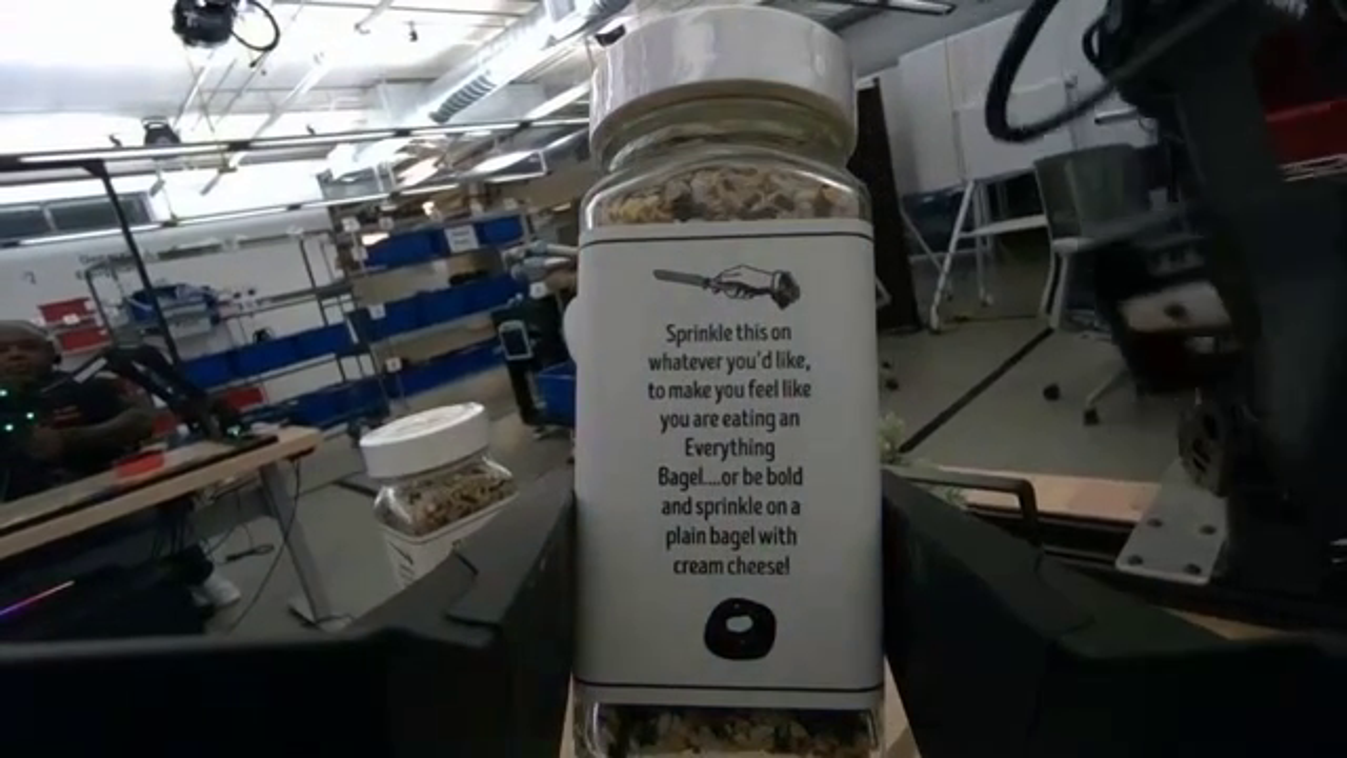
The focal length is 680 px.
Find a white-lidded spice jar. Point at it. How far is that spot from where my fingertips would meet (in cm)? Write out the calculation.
Where the fingertips would meet: pixel (741, 504), depth ≈ 11.0 cm
White-lidded spice jar: pixel (727, 392), depth ≈ 9.1 cm
Ahead = object depth - fingertip depth = 9.1 - 11.0 = -1.9 cm
Right of the fingertips ≈ -0.4 cm
Down from the fingertips ≈ -1.8 cm
Total distance = sqrt(ahead^2 + right^2 + down^2) = sqrt((-1.9)^2 + (-0.4)^2 + (-1.8)^2) = 2.6 cm
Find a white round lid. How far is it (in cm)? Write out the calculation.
Pixel: (432, 439)
Opposite edges: (365, 458), (488, 423)
Size in pixels = sqrt((488 - 365)^2 + (458 - 423)^2) = 128 px
Actual size ≈ 4.3 cm
Distance = focal length * actual size / size in pixels = 680 * 4.3 / 128 = 22.8 cm
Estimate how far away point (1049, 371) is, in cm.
322.1
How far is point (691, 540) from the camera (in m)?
0.089
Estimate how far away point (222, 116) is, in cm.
445.6
